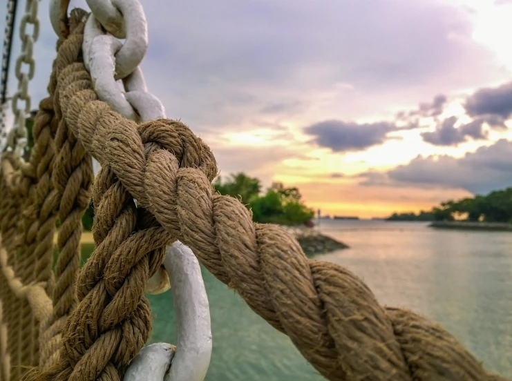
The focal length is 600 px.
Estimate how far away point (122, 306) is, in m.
0.604
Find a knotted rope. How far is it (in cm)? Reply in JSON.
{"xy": [70, 208], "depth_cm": 64.2}
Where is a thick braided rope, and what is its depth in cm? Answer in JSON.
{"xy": [108, 270], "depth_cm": 60.4}
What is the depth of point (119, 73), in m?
0.634
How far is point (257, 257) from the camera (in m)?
0.589
